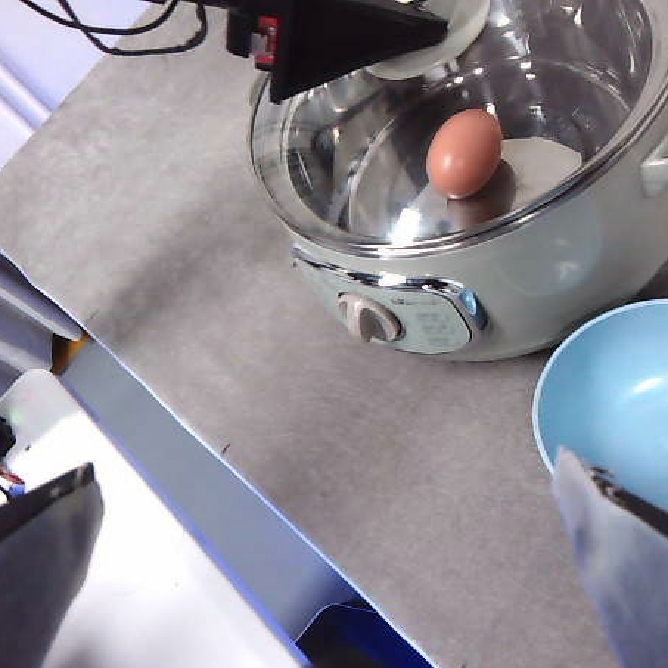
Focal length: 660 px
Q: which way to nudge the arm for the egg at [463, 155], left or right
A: Right, judging by the image.
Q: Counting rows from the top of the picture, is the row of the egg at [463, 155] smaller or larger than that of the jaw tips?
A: The row number is smaller for the egg at [463, 155].
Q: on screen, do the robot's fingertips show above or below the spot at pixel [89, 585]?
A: In the picture, the robot's fingertips are above the spot at pixel [89, 585].
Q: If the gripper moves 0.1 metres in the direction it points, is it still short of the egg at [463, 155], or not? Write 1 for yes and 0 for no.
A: 1
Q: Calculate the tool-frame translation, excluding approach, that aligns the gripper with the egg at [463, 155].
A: Shift 0.077 metres right and 0.038 metres up.
